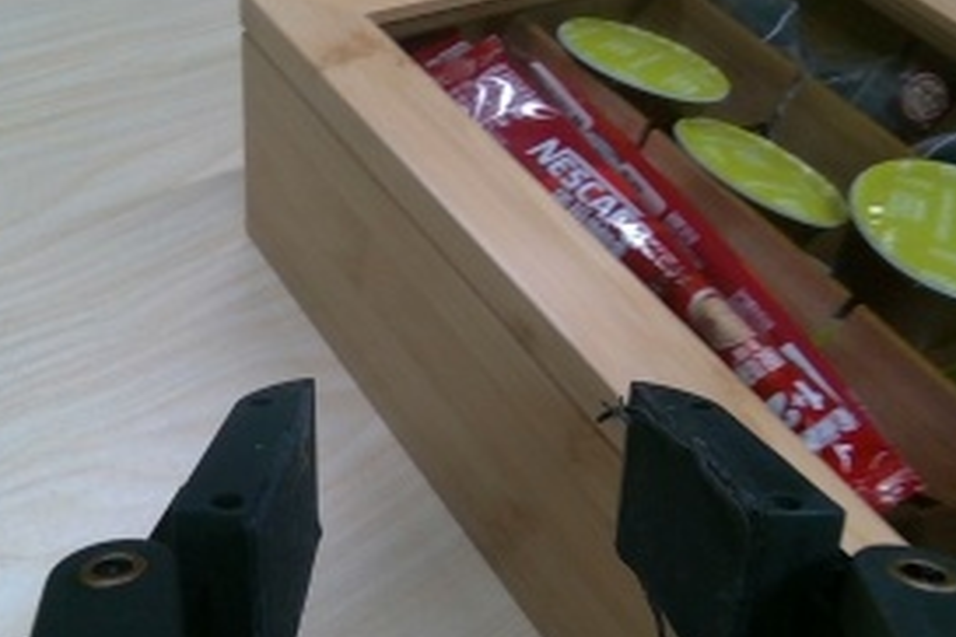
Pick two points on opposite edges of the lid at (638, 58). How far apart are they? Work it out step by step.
Real size ~ 5.3 cm
Opposite edges: (557, 31), (727, 88)
Apparent size = sqrt((727 - 557)**2 + (88 - 31)**2) = 179 px
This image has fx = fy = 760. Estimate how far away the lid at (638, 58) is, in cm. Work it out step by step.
Distance from the camera = focal length * real size / apparent size = 760 * 5.3 / 179 = 22.5 cm
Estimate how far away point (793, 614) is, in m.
0.072
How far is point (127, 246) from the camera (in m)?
0.252
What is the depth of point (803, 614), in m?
0.072
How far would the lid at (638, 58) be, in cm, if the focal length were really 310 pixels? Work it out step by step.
Distance from the camera = focal length * real size / apparent size = 310 * 5.3 / 179 = 9.2 cm
